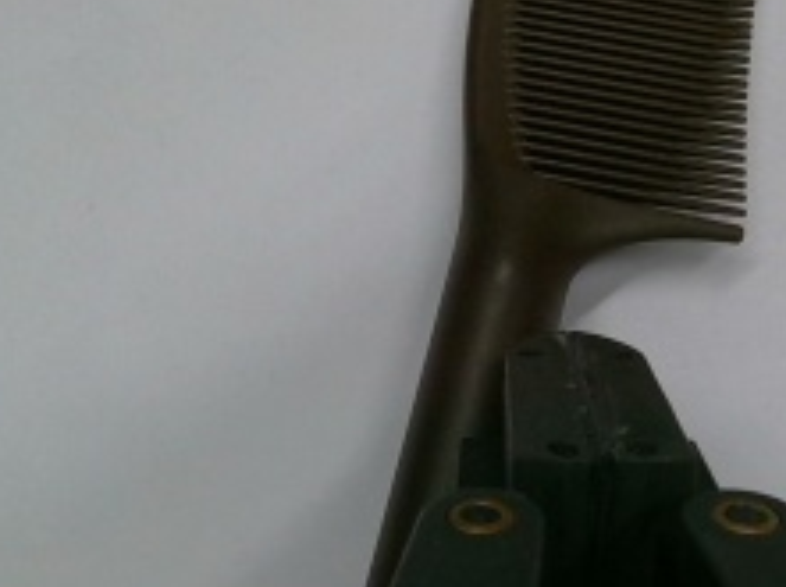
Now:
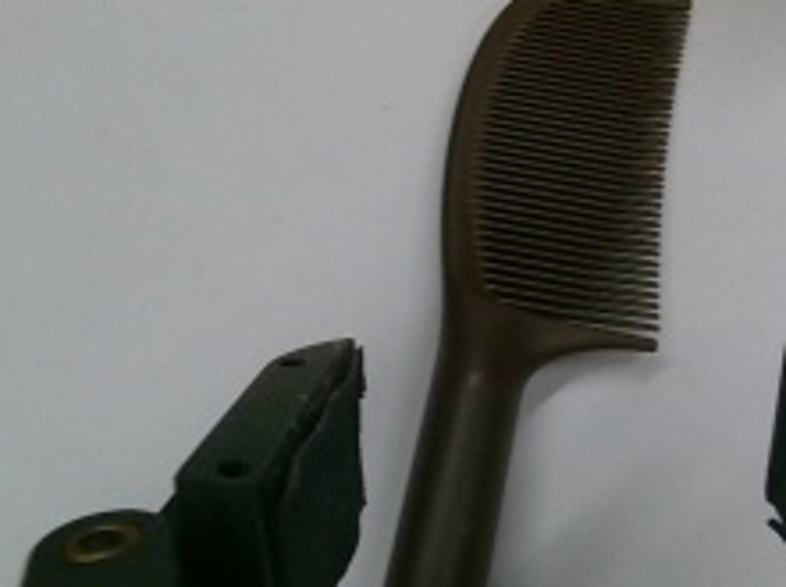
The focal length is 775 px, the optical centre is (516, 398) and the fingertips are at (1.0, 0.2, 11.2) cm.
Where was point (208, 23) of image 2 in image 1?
out of view
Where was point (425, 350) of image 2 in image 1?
[444, 227]
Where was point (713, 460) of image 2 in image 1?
out of view
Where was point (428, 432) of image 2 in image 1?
[448, 331]
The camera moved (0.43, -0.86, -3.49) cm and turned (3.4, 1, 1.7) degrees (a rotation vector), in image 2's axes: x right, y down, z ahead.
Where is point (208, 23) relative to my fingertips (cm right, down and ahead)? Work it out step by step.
Same point in image 1: out of view, so can't triangulate
Depth ≈ 19.9 cm
Right of the camera = (x - centre x) × depth / focal length = (208 - 516) × 19.9 / 775 = -7.9 cm
Down from the camera = (y - centre y) × depth / focal length = (23 - 398) × 19.9 / 775 = -9.6 cm
From the fingertips = (right, down, depth) - fingertips = (-7.9, -9.6, 19.9) - (1.0, 0.2, 11.2) = (-8.9, -9.8, 8.7) cm
Would the fingertips close on that exact spot? no
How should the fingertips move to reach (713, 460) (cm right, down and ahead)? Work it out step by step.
Same point in image 1: out of view, so can't triangulate
Depth ≈ 15.6 cm
Right of the camera = (x - centre x) × depth / focal length = (713 - 516) × 15.6 / 775 = 4.0 cm
Down from the camera = (y - centre y) × depth / focal length = (460 - 398) × 15.6 / 775 = 1.2 cm
From the fingertips = (right, down, depth) - fingertips = (4.0, 1.2, 15.6) - (1.0, 0.2, 11.2) = (3.0, 1.0, 4.4) cm
Would the fingertips close on that exact spot? no
